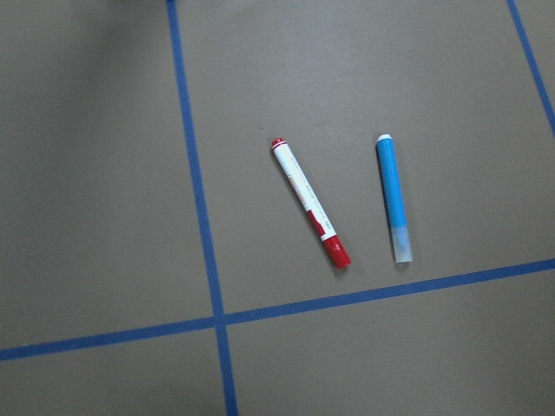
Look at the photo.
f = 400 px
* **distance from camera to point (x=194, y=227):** 38 cm
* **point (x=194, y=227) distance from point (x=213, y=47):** 20 cm
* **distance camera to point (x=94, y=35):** 43 cm
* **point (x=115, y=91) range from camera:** 41 cm
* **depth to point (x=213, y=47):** 43 cm
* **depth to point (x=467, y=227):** 41 cm
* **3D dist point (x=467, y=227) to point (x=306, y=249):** 17 cm
